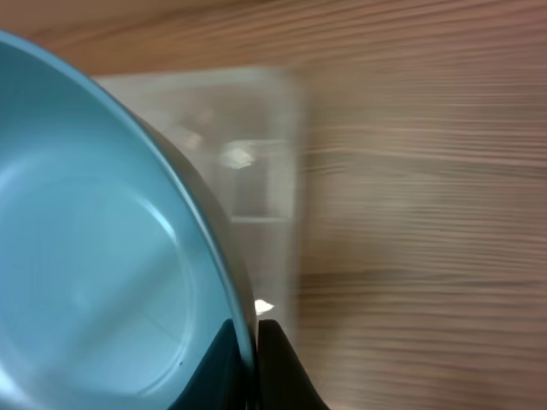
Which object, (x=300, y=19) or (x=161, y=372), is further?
(x=300, y=19)

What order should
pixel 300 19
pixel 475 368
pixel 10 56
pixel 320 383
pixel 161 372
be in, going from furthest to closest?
pixel 300 19 > pixel 320 383 > pixel 475 368 > pixel 161 372 > pixel 10 56

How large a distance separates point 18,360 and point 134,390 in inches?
1.85

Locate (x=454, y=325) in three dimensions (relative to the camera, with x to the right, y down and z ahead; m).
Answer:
(0.144, 0.097, 0.317)

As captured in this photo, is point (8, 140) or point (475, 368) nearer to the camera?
point (8, 140)

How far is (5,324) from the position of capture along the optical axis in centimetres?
13.9

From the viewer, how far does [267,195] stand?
36.0cm

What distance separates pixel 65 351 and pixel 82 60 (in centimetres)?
38.8

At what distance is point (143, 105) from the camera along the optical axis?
15.78 inches

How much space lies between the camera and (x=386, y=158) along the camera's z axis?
33.8cm

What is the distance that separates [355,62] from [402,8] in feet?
0.197

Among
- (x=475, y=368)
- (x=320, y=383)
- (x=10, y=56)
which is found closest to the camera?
(x=10, y=56)

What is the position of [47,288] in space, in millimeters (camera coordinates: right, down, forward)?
(-84, 31, 137)

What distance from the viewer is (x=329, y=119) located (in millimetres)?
353

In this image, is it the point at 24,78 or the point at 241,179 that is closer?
the point at 24,78

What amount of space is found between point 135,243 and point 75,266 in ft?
0.082

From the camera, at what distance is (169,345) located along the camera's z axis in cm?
13.7

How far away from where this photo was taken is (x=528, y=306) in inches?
12.04

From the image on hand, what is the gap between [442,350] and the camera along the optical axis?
318 millimetres

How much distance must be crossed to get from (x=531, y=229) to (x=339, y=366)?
18.8 cm

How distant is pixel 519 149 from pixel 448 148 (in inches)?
2.01

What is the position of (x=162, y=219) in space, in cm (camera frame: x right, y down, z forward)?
(-3.8, 0.5, 13.0)

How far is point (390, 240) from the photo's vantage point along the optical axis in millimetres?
333
